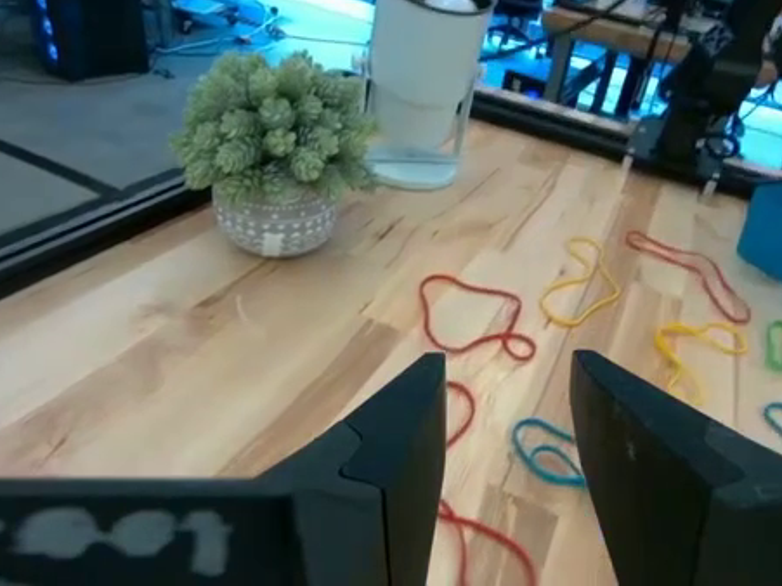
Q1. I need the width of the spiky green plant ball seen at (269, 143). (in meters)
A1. Around 0.090 m

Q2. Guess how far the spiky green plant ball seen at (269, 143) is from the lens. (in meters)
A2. Around 0.361 m

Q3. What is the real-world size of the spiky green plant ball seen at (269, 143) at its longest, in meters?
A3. Around 0.130 m

